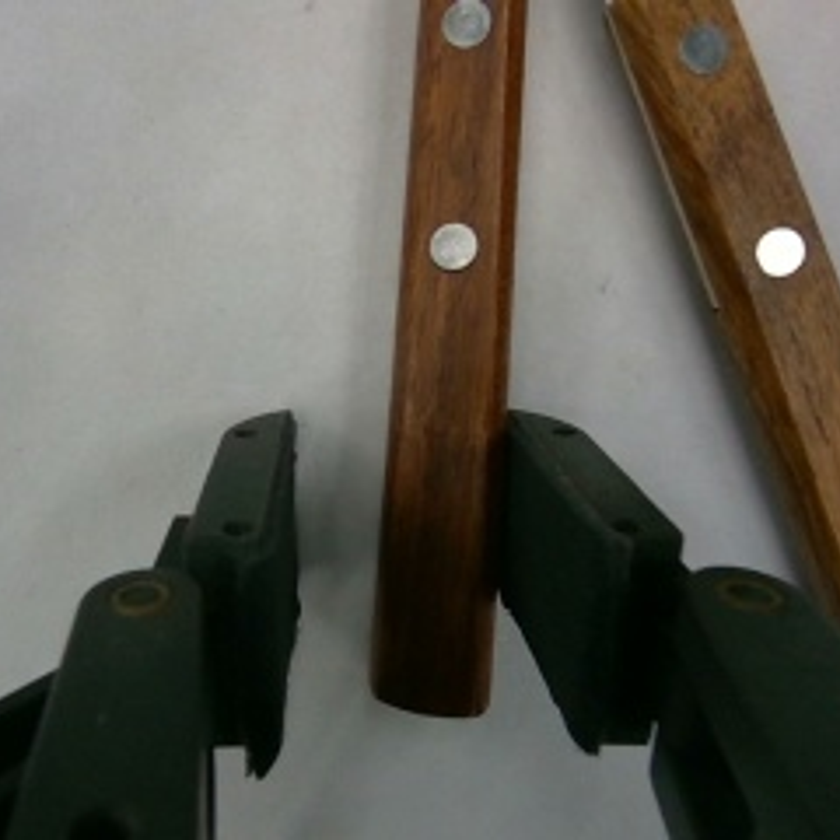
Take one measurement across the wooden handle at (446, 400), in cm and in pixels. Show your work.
Physical span ~ 8.4 cm
Edge pixels: (429, 711), (467, 51)
Apparent span = sqrt((467 - 429)**2 + (711 - 51)**2) = 661 px
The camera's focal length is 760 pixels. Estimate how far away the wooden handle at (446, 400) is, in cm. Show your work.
Depth = focal length * physical span / apparent span = 760 * 8.4 / 661 = 9.7 cm
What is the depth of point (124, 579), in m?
0.07
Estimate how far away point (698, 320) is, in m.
0.11
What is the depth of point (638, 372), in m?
0.11
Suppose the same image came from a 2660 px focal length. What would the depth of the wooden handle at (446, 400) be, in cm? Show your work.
Depth = focal length * physical span / apparent span = 2660 * 8.4 / 661 = 33.8 cm
